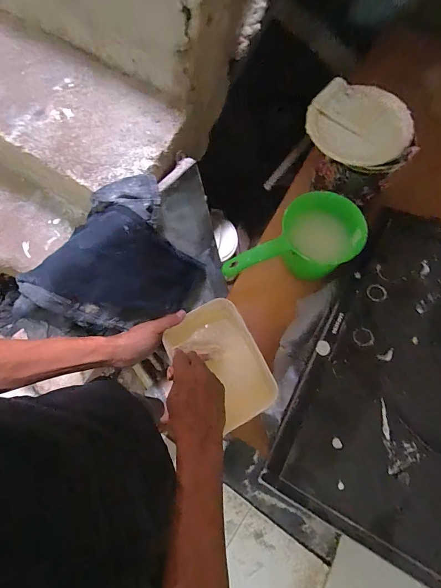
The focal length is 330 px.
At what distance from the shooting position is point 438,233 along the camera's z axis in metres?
0.600

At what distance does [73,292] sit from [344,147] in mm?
547

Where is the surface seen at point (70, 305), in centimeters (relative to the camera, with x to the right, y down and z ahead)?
(-27.9, 2.1, 60.7)

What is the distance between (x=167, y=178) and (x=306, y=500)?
2.004 ft

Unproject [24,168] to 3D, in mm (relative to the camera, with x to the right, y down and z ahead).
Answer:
(-498, -319, 828)

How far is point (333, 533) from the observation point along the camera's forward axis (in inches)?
42.99

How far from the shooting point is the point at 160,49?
58.4 centimetres

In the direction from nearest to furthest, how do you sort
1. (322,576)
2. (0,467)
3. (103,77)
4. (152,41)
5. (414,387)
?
(0,467) < (414,387) < (152,41) < (103,77) < (322,576)

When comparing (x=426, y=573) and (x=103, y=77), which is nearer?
(x=426, y=573)

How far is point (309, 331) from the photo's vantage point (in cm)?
58.5

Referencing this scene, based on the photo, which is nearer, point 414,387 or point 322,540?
point 414,387

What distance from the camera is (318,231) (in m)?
0.570

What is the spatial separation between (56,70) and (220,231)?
60.5 centimetres

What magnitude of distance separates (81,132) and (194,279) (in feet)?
1.430

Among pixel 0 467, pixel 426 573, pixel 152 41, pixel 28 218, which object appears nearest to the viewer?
pixel 0 467

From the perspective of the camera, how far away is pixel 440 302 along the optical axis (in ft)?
1.824

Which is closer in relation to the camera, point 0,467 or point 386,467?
point 0,467

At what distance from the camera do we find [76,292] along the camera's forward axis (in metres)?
0.600

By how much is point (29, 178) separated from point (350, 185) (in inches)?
30.42

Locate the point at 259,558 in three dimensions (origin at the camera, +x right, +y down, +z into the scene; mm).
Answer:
(129, 877, 1078)

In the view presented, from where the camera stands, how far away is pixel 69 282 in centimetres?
58.5

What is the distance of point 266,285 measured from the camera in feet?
2.138

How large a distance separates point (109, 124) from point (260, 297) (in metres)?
0.447
